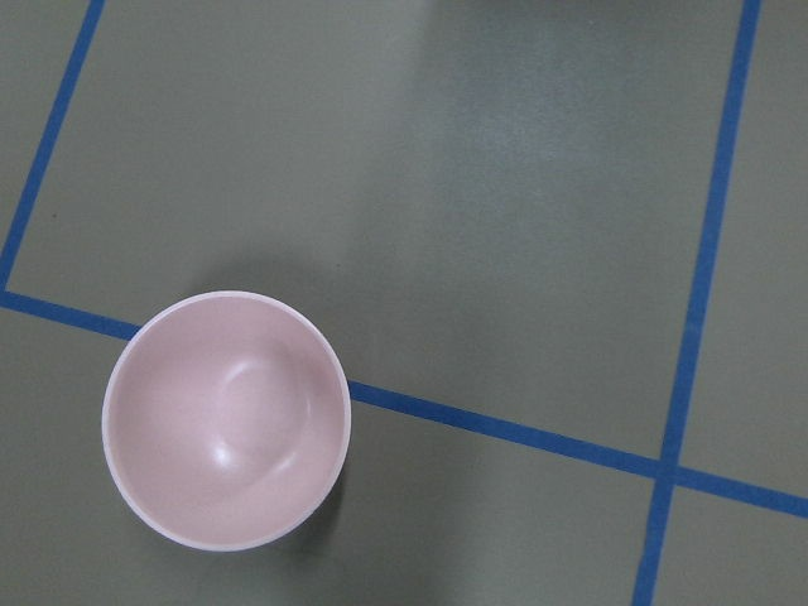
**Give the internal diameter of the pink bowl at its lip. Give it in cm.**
11

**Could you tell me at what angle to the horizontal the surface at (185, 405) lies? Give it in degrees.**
51

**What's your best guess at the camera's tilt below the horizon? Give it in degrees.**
81

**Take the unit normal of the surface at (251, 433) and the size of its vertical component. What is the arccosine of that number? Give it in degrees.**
6

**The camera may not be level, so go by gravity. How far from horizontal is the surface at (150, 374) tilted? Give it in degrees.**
68

